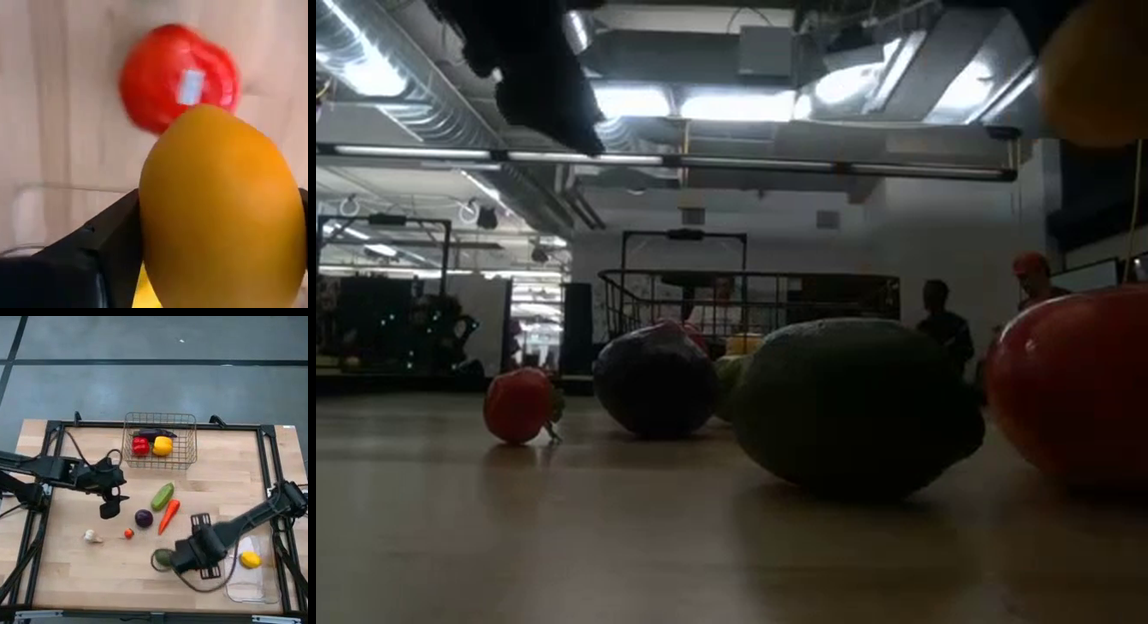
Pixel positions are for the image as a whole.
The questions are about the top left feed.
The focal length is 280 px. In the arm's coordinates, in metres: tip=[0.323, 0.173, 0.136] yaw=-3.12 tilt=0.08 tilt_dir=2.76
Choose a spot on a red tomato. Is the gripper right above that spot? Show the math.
Red tomato: pixel (178, 77)
Where the gripper would land: (221, 202)
Offset right in the image ≈ -0.014 m
Offset up in the image ≈ 0.038 m
Image right, in the arm's axes = (cos(yaw), sin(yaw)) = (cos(-3.12), sin(-3.12)) = (-1.000, -0.022)
Image up, in the arm's axes = (-sin(yaw), cos(yaw)) = (0.022, -1.000)
Move = offset right × image right + offset up × image up = -0.014 × (-1.000, -0.022) + 0.038 × (0.022, -1.000) = (0.015, -0.038) m
Target = tip + move = (0.323, 0.173) + (0.015, -0.038) = (0.338, 0.135) m
Length of the move = √(0.015² + (-0.038)²) = 0.041 m
Lined up (within 0.02 m)? 0.041 ≥ 0.02, so no
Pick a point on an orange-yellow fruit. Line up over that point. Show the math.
Orange-yellow fruit: pixel (221, 205)
Where the gripper would land: (221, 202)
Offset right in the image ≈ -0.006 m
Offset up in the image ≈ 0.017 m
Image right, in the arm's axes = (cos(yaw), sin(yaw)) = (cos(-3.12), sin(-3.12)) = (-1.000, -0.022)
Image up, in the arm's axes = (-sin(yaw), cos(yaw)) = (0.022, -1.000)
Move = offset right × image right + offset up × image up = -0.006 × (-1.000, -0.022) + 0.017 × (0.022, -1.000) = (0.006, -0.017) m
Target = tip + move = (0.323, 0.173) + (0.006, -0.017) = (0.329, 0.156) m
Length of the move = √(0.006² + (-0.017)²) = 0.018 m
Lined up to begin with (within 0.02 m)? 0.018 < 0.02, so yes
